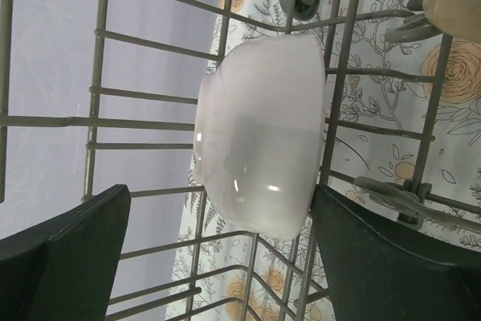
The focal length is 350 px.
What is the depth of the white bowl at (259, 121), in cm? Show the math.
Real size ≈ 8.5 cm
Opposite edges: (249, 229), (268, 38)
Apparent size = sqrt((268 - 249)^2 + (229 - 38)^2) = 192 px
Depth = focal length * real size / apparent size = 350 * 8.5 / 192 = 15.5 cm
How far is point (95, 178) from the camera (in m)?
0.386
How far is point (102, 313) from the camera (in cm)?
11.0
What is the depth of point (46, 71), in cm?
33.2
